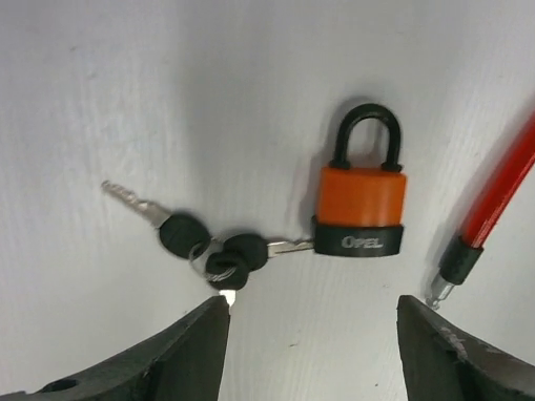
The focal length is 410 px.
Wedging a spacer between the padlock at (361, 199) and the key at (183, 235), should it be placed just right or left of the key at (183, 235) in the image? -> Right.
To swap the key at (183, 235) and the padlock, which way should someone at the camera slide the key at (183, 235), right or left? -> Right.
